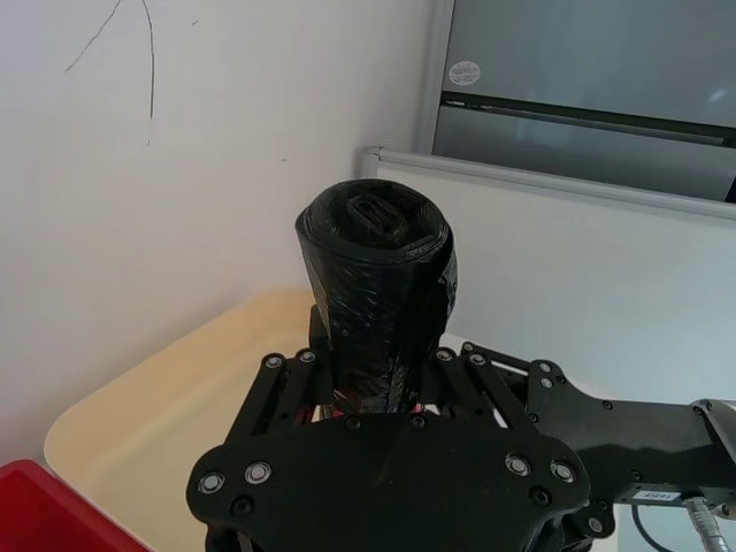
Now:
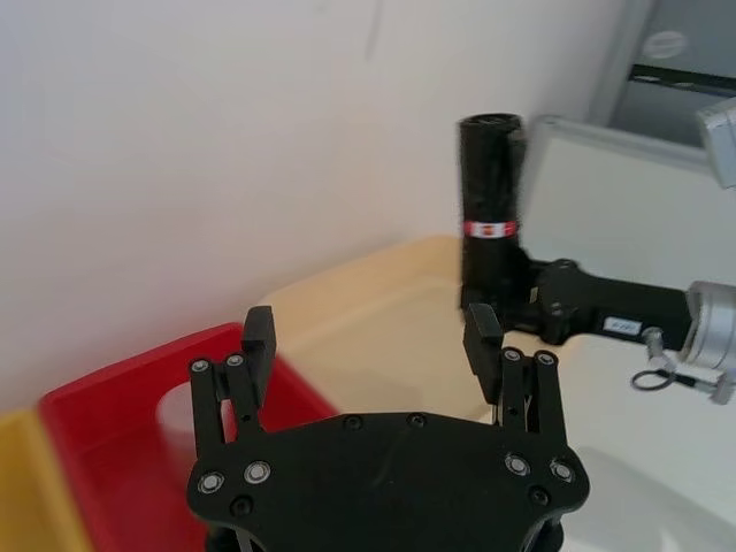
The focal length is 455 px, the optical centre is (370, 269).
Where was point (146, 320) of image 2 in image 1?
out of view
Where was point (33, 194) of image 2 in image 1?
out of view
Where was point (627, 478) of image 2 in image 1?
hidden
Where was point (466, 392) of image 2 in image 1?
hidden
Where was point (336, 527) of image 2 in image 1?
on the gripper
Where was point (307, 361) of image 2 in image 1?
[133, 474]
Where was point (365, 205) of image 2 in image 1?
[185, 270]
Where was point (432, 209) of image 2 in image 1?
[269, 258]
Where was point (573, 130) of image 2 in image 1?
[395, 161]
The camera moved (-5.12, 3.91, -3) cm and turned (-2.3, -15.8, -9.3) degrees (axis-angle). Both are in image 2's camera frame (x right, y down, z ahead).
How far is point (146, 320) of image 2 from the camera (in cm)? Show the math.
Same point in image 1: out of view, so can't triangulate
Depth by eye ≈ 42.6 cm
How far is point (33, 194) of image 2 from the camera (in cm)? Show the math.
Same point in image 1: out of view, so can't triangulate
Depth by eye ≈ 31.7 cm
